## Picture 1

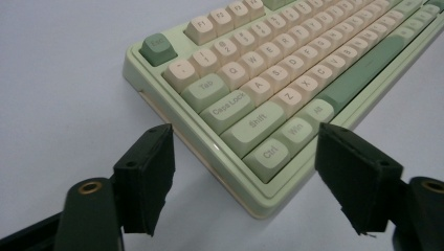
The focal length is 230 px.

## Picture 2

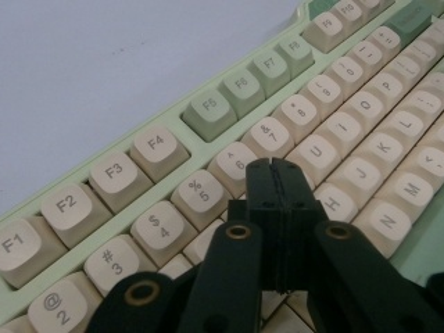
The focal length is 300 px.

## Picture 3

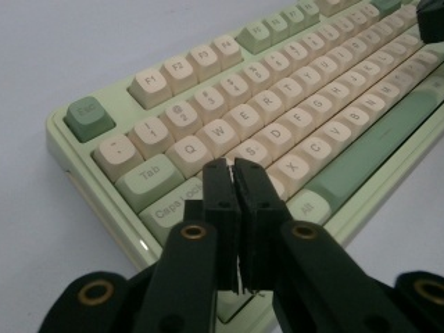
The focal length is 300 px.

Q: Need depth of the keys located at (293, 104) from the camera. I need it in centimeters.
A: About 18.0 cm.
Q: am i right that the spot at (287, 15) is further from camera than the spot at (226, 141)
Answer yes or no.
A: yes
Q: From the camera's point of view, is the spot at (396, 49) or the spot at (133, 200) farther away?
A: The spot at (396, 49) lies farther out.
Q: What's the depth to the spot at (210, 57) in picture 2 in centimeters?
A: Its depth is about 20.3 cm.
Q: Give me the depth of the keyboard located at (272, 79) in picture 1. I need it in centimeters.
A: The keyboard located at (272, 79) in picture 1 sits about 15.3 cm away.
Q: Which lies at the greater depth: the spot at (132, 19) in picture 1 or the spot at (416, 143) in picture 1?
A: I think the spot at (132, 19) in picture 1.
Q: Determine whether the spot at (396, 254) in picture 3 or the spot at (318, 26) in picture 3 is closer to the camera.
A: It's the spot at (396, 254) in picture 3.
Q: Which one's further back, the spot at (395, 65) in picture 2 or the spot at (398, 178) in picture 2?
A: That would be the spot at (395, 65) in picture 2.
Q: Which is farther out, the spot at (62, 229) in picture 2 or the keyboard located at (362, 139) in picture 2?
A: It would be the keyboard located at (362, 139) in picture 2.
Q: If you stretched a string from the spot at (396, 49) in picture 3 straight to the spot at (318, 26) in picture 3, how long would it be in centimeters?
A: The distance is about 5.6 cm.
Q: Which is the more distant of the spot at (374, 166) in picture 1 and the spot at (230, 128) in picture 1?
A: I'd go with the spot at (230, 128) in picture 1.
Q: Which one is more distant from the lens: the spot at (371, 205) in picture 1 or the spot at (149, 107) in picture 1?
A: The spot at (149, 107) in picture 1 is more distant.
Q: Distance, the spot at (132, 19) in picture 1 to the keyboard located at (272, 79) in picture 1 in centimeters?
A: Best guess: 16.2 cm.
